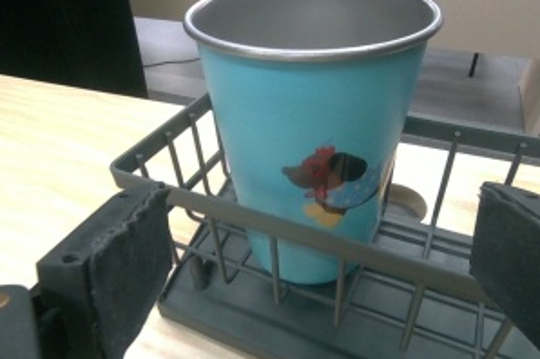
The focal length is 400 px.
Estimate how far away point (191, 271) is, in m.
0.210
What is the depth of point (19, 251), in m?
0.268
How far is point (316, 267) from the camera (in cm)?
17.2
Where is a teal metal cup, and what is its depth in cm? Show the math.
Position in the image: (328, 144)
Opposite edges: (202, 61), (402, 121)
Span in the image = √((402 - 202)² + (121 - 61)²) = 209 px
Real span ≈ 7.0 cm
Distance = focal length × real span / span in the image = 400 × 7.0 / 209 = 13.4 cm
